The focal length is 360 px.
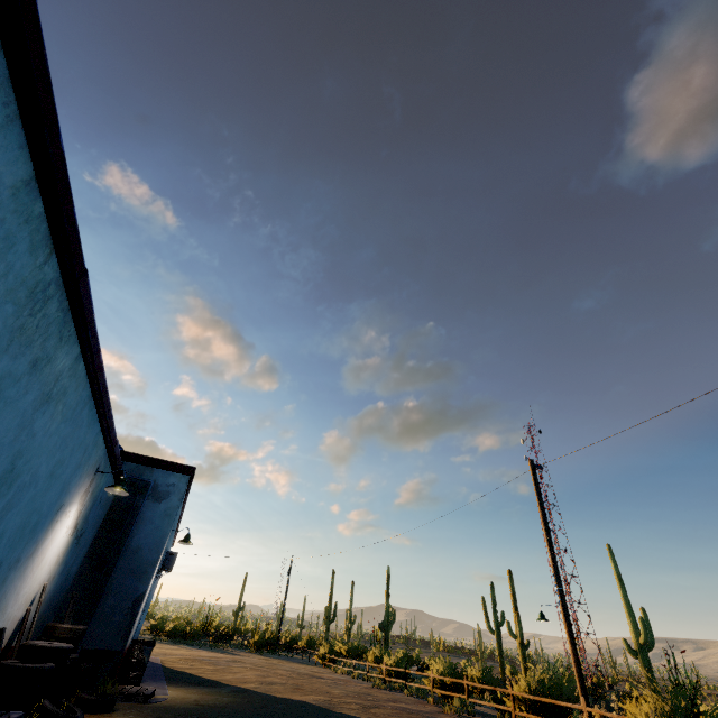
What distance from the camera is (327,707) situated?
30.4 ft

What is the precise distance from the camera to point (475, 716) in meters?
12.5

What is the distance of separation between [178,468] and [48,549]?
174 inches

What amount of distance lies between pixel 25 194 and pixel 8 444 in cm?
263

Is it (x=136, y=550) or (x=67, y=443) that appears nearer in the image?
(x=67, y=443)

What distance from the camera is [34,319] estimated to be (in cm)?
346

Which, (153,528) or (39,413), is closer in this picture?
(39,413)

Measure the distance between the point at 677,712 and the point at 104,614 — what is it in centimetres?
1245

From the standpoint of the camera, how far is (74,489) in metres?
6.27

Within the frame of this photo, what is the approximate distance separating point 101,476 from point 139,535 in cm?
269

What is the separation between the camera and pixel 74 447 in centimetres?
559

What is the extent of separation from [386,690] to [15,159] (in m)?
23.9

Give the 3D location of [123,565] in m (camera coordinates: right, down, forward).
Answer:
(-5.80, 5.10, 8.85)

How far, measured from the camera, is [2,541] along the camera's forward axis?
4387 mm

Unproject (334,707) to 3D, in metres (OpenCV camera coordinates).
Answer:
(-0.63, 9.16, 9.44)

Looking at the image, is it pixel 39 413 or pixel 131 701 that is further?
pixel 131 701

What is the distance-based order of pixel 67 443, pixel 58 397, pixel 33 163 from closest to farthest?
pixel 33 163, pixel 58 397, pixel 67 443

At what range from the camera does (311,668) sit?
26266 millimetres

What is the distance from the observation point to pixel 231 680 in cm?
1290

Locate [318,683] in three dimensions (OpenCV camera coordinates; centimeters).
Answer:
(-172, 1363, 1507)

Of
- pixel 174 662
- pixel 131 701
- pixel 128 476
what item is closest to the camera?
pixel 131 701

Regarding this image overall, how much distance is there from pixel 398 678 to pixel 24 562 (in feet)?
74.7

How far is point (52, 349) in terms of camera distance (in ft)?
13.0
